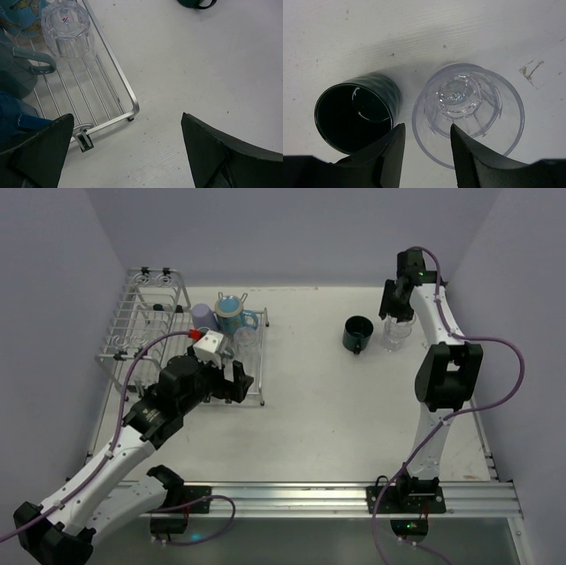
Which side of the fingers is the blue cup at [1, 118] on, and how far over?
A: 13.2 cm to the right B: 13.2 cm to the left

B

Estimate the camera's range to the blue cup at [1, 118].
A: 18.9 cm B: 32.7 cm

A

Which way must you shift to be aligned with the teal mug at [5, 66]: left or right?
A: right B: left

B

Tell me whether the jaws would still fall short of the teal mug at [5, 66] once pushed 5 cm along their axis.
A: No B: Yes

B

